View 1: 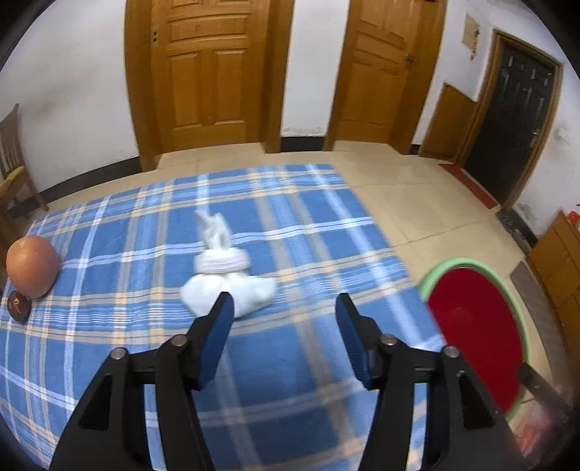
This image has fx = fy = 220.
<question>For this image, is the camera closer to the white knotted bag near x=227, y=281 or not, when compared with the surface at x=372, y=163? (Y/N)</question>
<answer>Y</answer>
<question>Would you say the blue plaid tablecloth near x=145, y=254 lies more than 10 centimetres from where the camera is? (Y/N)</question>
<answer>Y</answer>
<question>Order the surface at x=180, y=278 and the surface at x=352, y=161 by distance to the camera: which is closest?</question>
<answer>the surface at x=180, y=278</answer>
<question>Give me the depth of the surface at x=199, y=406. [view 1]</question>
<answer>10.9 centimetres</answer>
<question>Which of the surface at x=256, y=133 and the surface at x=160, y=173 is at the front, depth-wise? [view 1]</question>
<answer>the surface at x=160, y=173</answer>
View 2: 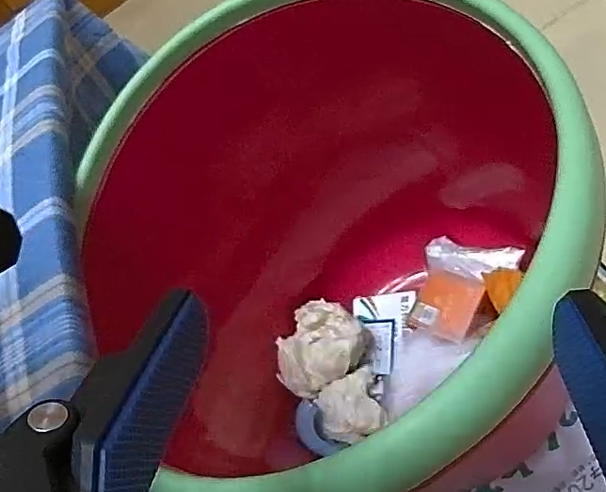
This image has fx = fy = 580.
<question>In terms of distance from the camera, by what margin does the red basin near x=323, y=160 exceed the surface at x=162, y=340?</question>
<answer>25.2 centimetres</answer>
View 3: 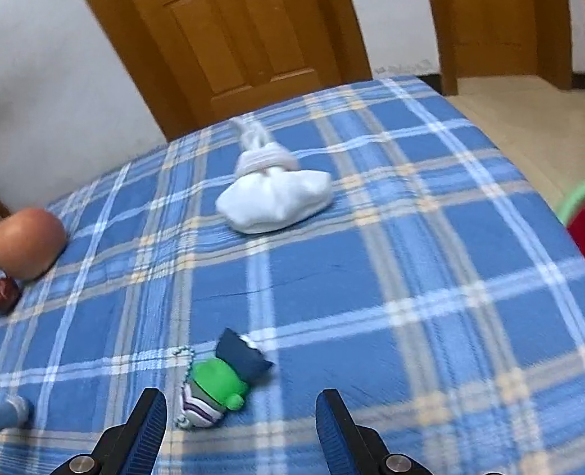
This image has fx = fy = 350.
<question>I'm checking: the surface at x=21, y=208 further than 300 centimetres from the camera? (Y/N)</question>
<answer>N</answer>
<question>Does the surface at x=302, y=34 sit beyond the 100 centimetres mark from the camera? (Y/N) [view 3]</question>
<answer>Y</answer>
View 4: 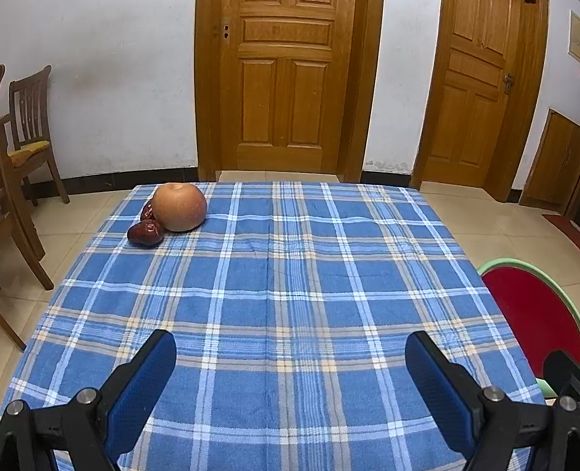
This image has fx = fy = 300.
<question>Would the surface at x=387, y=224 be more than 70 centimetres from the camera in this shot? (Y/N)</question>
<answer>N</answer>
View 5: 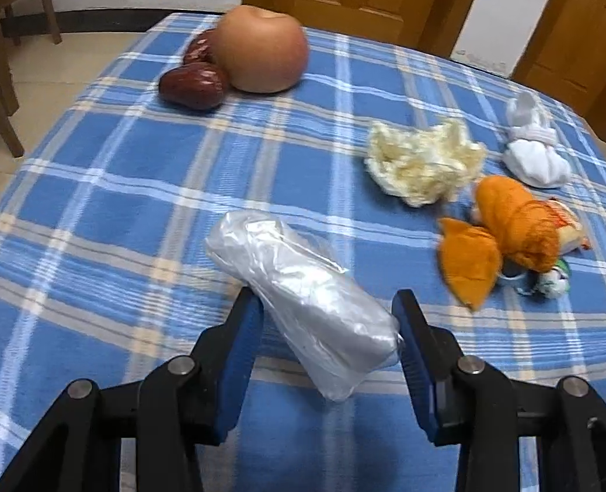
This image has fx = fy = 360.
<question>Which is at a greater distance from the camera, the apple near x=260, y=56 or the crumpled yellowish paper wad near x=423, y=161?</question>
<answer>the apple</answer>
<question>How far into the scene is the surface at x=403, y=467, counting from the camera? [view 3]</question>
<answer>6.8 centimetres</answer>
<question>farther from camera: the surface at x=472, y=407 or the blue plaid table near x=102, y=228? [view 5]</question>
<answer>the blue plaid table near x=102, y=228</answer>
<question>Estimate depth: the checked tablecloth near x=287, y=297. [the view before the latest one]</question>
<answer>30.2 centimetres</answer>
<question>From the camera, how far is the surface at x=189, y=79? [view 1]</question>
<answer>108.5 centimetres</answer>
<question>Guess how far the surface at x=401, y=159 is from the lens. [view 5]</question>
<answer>19.3 centimetres</answer>
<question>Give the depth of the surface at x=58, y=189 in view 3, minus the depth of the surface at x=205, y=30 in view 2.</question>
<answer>125.5 centimetres</answer>
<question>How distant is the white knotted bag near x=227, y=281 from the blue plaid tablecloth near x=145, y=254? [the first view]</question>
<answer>10.5 centimetres</answer>
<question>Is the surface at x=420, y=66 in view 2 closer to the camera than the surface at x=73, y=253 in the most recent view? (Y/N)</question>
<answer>N</answer>
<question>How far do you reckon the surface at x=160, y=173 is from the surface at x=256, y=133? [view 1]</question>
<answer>76.0 centimetres</answer>
